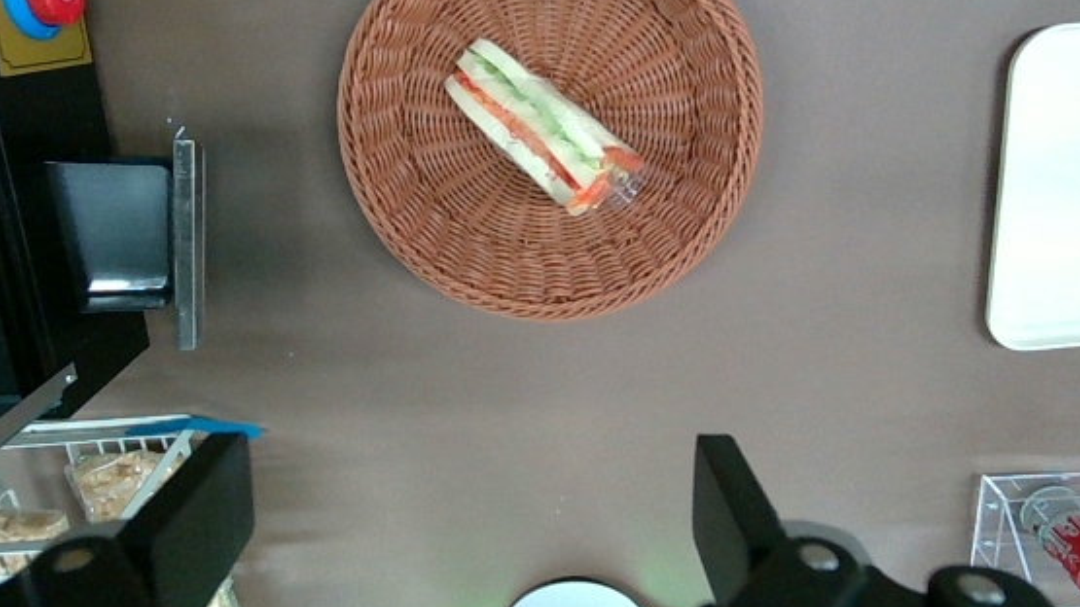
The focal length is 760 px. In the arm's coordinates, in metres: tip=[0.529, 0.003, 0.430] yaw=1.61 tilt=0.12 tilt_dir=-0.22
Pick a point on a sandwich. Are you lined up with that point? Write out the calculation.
Sandwich: pixel (547, 127)
Going straight down, the gripper lands at: (528, 141)
Error right in the picture ≈ 0.012 m
Error up in the picture ≈ 0.009 m
Picture right, in the arm's axes = (cos(yaw), sin(yaw)) = (cos(1.61), sin(1.61)) = (-0.039, 0.999)
Picture up, in the arm's axes = (-sin(yaw), cos(yaw)) = (-0.999, -0.039)
Move = error right · picture right + error up · picture up = 0.012 · (-0.039, 0.999) + 0.009 · (-0.999, -0.039) = (-0.009, 0.012) m
New position = tip + move = (0.529, 0.003) + (-0.009, 0.012) = (0.520, 0.015) m
Distance to move = √((-0.009)² + 0.012²) = 0.015 m
Lined up (within 0.02 m)? 0.015 < 0.02, so yes
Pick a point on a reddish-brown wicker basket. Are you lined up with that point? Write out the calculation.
Reddish-brown wicker basket: pixel (415, 216)
Going straight down, the gripper lands at: (528, 141)
Error right in the picture ≈ -0.088 m
Error up in the picture ≈ -0.072 m
Picture right, in the arm's axes = (cos(yaw), sin(yaw)) = (cos(1.61), sin(1.61)) = (-0.039, 0.999)
Picture up, in the arm's axes = (-sin(yaw), cos(yaw)) = (-0.999, -0.039)
Move = error right · picture right + error up · picture up = -0.088 · (-0.039, 0.999) + (-0.072) · (-0.999, -0.039) = (0.075, -0.085) m
New position = tip + move = (0.529, 0.003) + (0.075, -0.085) = (0.604, -0.082) m
Distance to move = √(0.075² + (-0.085)²) = 0.113 m
Lined up (within 0.02 m)? 0.113 ≥ 0.02, so no
